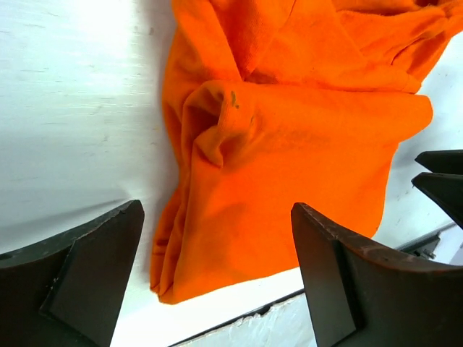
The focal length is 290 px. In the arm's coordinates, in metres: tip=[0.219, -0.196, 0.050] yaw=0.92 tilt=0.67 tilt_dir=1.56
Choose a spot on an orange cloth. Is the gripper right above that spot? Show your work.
Orange cloth: at (290, 103)
Going straight down, the gripper lands at: (210, 203)
Gap right in the picture ≈ 0.037 m
Gap up in the picture ≈ 0.052 m
Picture right, in the arm's axes = (cos(yaw), sin(yaw)) = (cos(0.92), sin(0.92)) = (0.606, 0.796)
Picture up, in the arm's axes = (-sin(yaw), cos(yaw)) = (-0.796, 0.606)
Move = gap right × picture right + gap up × picture up = 0.037 × (0.606, 0.796) + 0.052 × (-0.796, 0.606) = (-0.019, 0.061) m
Target = tip + move = (0.219, -0.196) + (-0.019, 0.061) = (0.200, -0.135) m
Distance to move = √((-0.019)² + 0.061²) = 0.064 m
Lined up (within 0.02 m)? 0.064 ≥ 0.02, so no
